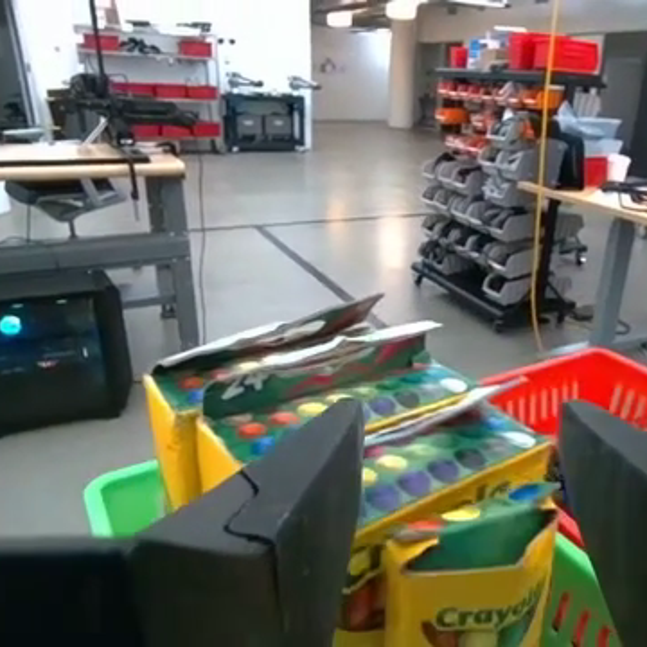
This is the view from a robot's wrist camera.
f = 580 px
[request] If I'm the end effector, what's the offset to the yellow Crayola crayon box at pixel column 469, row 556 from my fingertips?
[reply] 0.0 inches right, 0.8 inches down, 0.4 inches back.
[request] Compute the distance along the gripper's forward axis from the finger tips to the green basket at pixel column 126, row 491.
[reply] 2.2 inches.
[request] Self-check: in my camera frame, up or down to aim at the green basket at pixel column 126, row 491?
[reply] Down.
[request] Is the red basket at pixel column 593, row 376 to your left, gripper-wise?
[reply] No.
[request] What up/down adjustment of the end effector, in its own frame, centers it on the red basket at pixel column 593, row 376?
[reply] 2.5 inches down.
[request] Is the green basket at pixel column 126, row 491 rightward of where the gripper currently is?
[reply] No.
